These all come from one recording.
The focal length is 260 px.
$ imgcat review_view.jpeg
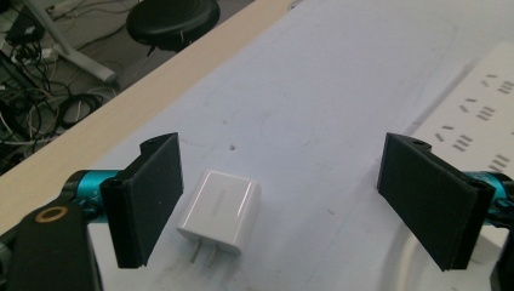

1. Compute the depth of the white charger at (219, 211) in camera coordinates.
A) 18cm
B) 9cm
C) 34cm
A)
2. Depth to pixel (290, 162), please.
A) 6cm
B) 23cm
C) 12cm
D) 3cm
B)
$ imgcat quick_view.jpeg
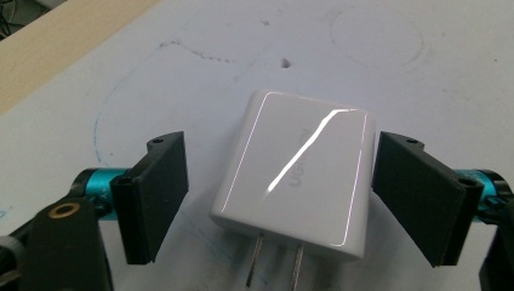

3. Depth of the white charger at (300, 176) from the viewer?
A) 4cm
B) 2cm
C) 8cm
C)
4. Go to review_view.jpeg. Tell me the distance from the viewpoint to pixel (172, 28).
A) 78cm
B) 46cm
A)
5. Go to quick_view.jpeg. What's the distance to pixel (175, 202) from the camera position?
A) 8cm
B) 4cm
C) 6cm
A)
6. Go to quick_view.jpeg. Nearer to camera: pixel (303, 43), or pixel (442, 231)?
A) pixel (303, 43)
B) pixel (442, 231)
B)
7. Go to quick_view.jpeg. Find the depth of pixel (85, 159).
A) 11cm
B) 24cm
A)
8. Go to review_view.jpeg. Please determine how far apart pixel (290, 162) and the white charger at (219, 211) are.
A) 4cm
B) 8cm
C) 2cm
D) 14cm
B)
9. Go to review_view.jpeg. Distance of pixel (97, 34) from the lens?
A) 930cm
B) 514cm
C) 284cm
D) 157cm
D)
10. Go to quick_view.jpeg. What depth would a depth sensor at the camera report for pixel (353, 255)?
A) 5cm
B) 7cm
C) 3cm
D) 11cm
B)
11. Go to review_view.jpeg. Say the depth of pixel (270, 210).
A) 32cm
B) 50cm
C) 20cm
C)
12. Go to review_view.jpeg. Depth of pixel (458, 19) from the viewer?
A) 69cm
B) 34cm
B)
